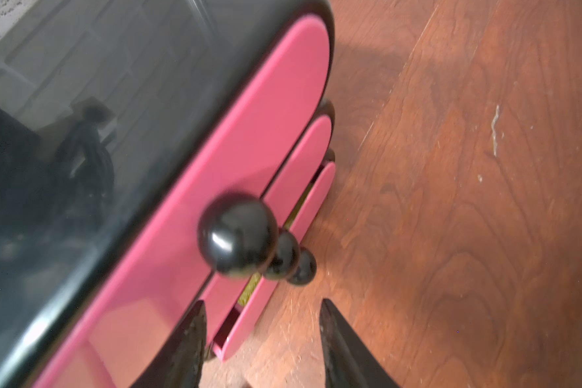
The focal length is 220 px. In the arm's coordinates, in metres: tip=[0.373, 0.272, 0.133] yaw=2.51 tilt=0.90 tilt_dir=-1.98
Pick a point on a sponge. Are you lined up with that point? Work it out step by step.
Sponge: at (250, 288)
Where the gripper would land, going straight down: (301, 301)
Error right in the image: about -0.030 m
Error up in the image: about 0.009 m
Image right, in the arm's axes = (cos(yaw), sin(yaw)) = (cos(2.51), sin(2.51)) = (-0.807, 0.590)
Image up, in the arm's axes = (-sin(yaw), cos(yaw)) = (-0.590, -0.807)
Move = error right * image right + error up * image up = -0.030 * (-0.807, 0.590) + 0.009 * (-0.590, -0.807) = (0.019, -0.025) m
Target = tip + move = (0.373, 0.272) + (0.019, -0.025) = (0.392, 0.247) m
Distance to move = sqrt(0.019^2 + (-0.025)^2) = 0.031 m
Lined up (within 0.02 m)? 0.031 >= 0.02, so no
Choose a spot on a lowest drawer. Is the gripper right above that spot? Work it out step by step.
Lowest drawer: at (314, 194)
Where the gripper would land, going straight down: (301, 301)
Error right in the image: about 0.023 m
Error up in the image: about 0.076 m
Image right, in the arm's axes = (cos(yaw), sin(yaw)) = (cos(2.51), sin(2.51)) = (-0.807, 0.590)
Image up, in the arm's axes = (-sin(yaw), cos(yaw)) = (-0.590, -0.807)
Move = error right * image right + error up * image up = 0.023 * (-0.807, 0.590) + 0.076 * (-0.590, -0.807) = (-0.063, -0.048) m
Target = tip + move = (0.373, 0.272) + (-0.063, -0.048) = (0.310, 0.224) m
Distance to move = sqrt((-0.063)^2 + (-0.048)^2) = 0.079 m
Lined up (within 0.02 m)? 0.079 >= 0.02, so no
